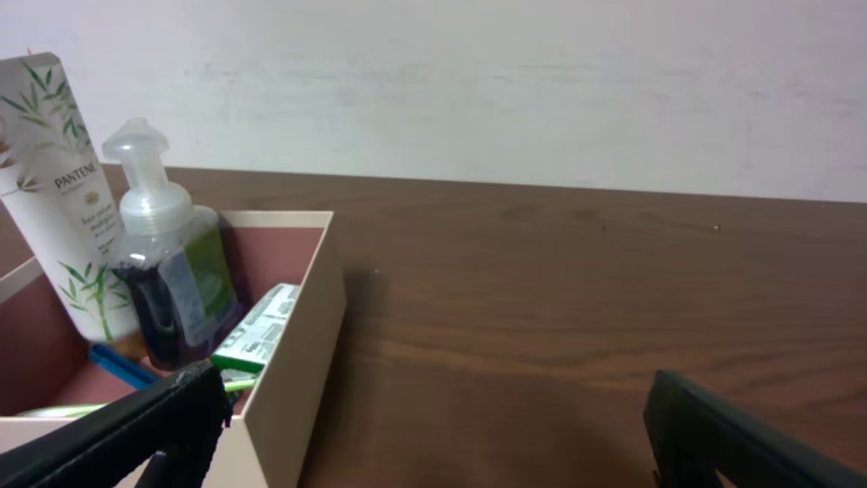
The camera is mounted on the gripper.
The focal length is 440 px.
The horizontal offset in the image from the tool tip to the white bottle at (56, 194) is 22.3 cm left.
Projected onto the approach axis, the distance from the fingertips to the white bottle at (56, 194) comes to 17.4 cm.
